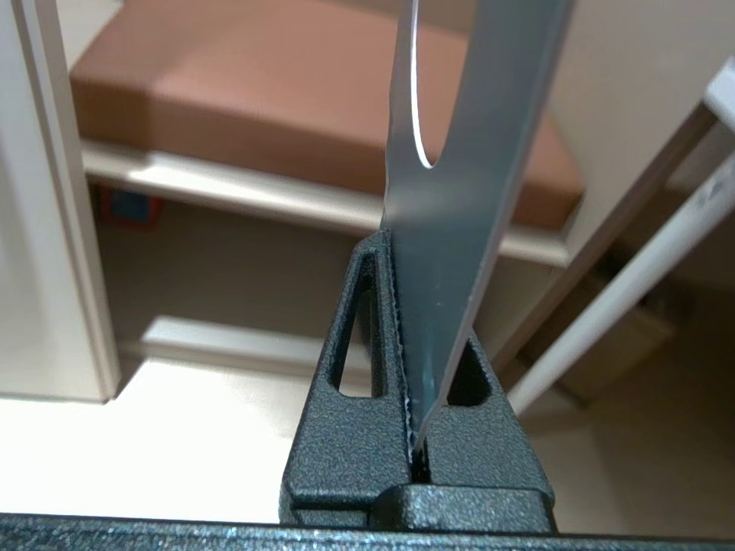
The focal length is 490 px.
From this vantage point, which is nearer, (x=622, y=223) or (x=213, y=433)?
(x=622, y=223)

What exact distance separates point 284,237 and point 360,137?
0.508m

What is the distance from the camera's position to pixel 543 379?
81.3cm

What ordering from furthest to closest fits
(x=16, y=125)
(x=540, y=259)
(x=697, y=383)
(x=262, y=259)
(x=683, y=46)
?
1. (x=697, y=383)
2. (x=262, y=259)
3. (x=540, y=259)
4. (x=683, y=46)
5. (x=16, y=125)

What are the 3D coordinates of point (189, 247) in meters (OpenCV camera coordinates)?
(-0.375, -0.059, 1.020)

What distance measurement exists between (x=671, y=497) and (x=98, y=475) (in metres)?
1.105

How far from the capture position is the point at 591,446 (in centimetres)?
105.7

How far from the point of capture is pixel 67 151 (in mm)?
491

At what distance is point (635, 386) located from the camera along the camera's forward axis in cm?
120.7

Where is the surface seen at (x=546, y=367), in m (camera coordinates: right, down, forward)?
(0.284, 0.147, 0.800)

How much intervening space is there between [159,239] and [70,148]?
1.733ft

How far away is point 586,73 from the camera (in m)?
0.771

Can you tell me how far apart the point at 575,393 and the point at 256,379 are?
695mm

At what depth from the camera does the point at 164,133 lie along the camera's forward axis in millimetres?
621

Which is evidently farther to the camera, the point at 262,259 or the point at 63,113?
the point at 262,259

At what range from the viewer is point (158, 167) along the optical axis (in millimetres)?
629

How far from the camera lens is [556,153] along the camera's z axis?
0.750m
